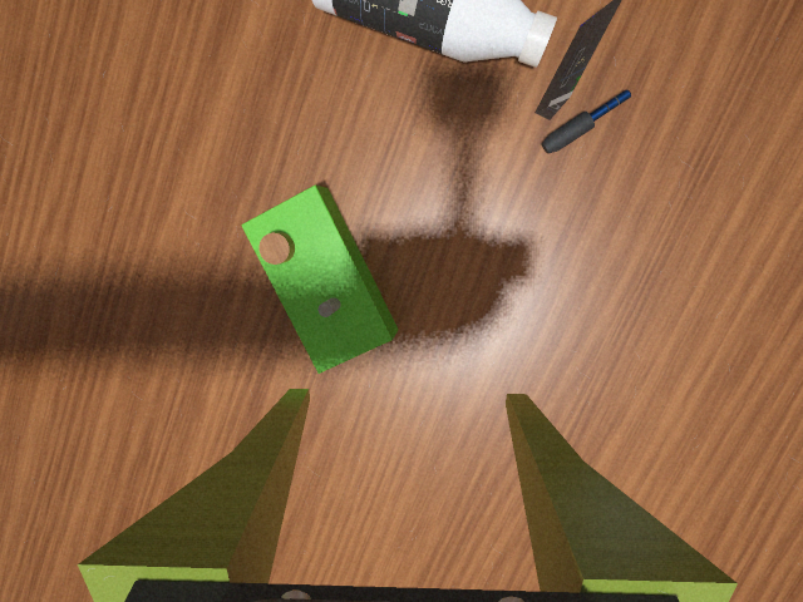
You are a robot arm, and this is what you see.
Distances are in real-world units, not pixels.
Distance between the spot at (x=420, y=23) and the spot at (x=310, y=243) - 158 mm
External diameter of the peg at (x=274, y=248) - 22 mm
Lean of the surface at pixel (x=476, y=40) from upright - 37°
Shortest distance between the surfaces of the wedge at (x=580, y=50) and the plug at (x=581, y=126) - 8 mm
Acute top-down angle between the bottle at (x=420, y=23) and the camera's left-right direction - 21°
